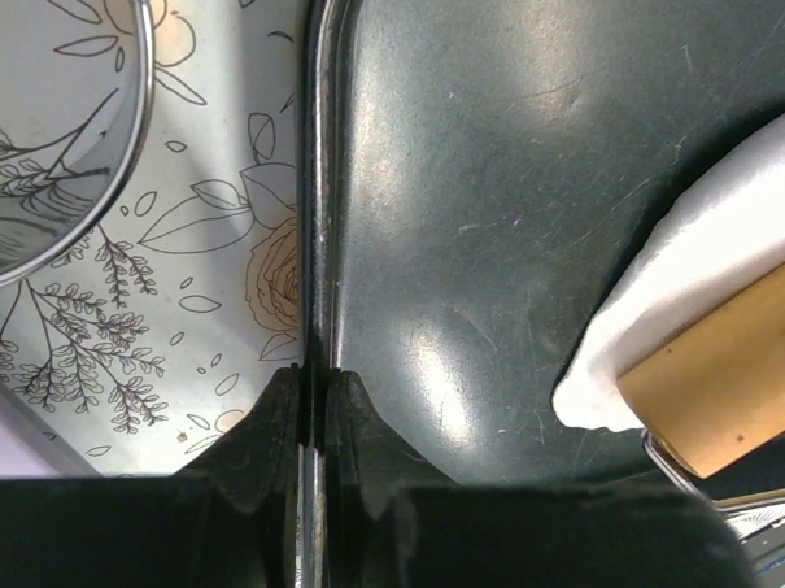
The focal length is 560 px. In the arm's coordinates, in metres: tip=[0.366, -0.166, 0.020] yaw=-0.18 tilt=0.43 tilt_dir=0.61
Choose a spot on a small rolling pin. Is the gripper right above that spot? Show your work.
Small rolling pin: pixel (777, 352)
Spot straight below the gripper: (309, 360)
Gap right in the image ≈ 0.135 m
Gap up in the image ≈ -0.002 m
Image right, in the arm's axes = (cos(yaw), sin(yaw)) = (cos(-0.18), sin(-0.18)) = (0.984, -0.179)
Image up, in the arm's axes = (-sin(yaw), cos(yaw)) = (0.179, 0.984)
Move = gap right * image right + gap up * image up = 0.135 * (0.984, -0.179) + (-0.002) * (0.179, 0.984) = (0.132, -0.026) m
Target = tip + move = (0.366, -0.166) + (0.132, -0.026) = (0.498, -0.192) m
Length of the move = sqrt(0.132^2 + (-0.026)^2) = 0.135 m
Lined up (within 0.02 m)? 0.135 >= 0.02, so no
